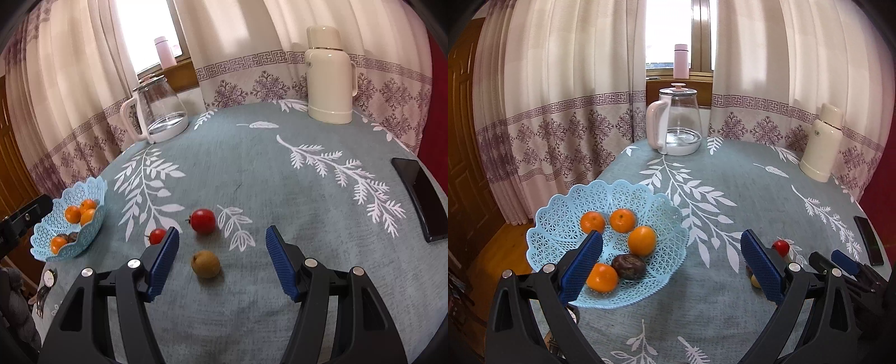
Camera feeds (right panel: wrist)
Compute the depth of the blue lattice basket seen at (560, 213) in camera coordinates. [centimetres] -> 23.1
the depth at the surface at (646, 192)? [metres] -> 0.285
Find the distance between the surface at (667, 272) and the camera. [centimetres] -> 17.6
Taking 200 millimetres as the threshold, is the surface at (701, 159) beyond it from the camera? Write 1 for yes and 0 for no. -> 1
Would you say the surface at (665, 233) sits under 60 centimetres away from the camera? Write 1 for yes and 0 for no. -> 1
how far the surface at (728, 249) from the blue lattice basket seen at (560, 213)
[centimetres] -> 26.9
